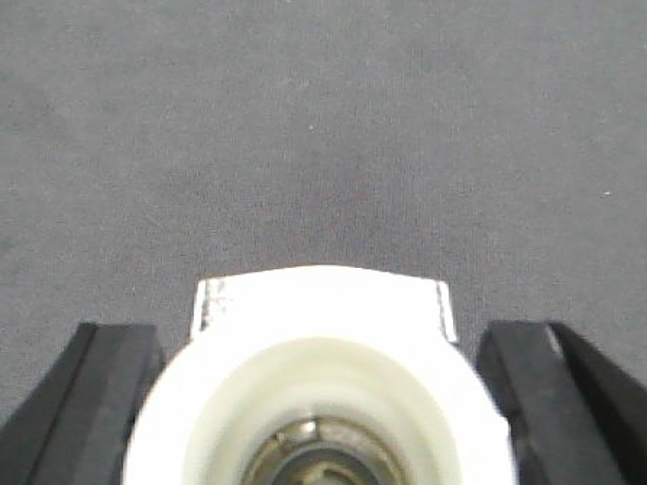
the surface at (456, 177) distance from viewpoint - 559 mm
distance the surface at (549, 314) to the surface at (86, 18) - 410 mm
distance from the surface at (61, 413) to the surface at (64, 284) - 419 mm
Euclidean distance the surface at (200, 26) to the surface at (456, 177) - 242 mm
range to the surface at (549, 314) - 497 mm
